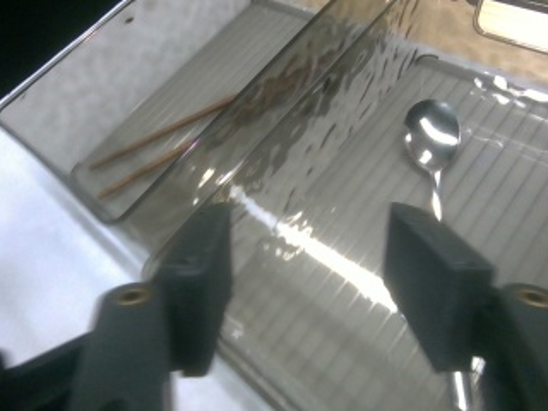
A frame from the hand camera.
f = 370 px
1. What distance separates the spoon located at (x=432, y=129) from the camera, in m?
Approximately 0.237 m.
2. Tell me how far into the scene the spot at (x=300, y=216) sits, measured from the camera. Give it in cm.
Approximately 25.0 cm.
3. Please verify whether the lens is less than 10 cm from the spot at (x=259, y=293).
Nope.
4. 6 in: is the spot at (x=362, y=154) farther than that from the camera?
Yep.
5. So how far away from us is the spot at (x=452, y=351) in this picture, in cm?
Approximately 7.4 cm.
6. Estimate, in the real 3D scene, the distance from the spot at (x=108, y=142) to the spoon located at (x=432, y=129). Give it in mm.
Approximately 260 mm.
